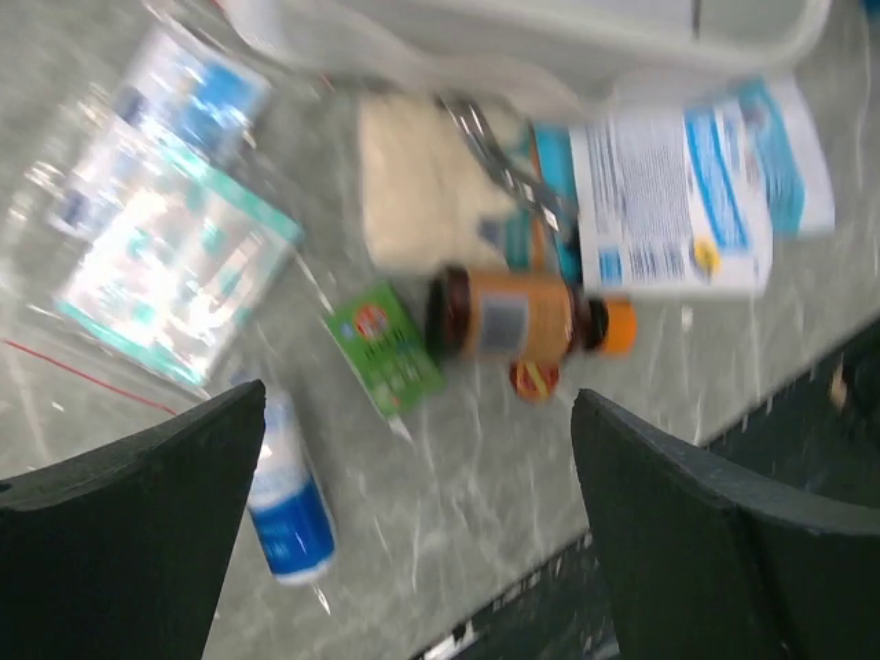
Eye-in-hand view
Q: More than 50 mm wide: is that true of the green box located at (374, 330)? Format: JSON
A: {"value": false}
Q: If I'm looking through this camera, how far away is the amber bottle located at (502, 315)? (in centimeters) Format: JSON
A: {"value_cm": 23.8}
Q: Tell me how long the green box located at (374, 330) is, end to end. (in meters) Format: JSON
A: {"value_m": 0.057}
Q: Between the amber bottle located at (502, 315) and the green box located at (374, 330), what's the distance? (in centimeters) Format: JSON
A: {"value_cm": 6.0}
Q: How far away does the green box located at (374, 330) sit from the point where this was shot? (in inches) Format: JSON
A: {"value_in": 9.9}
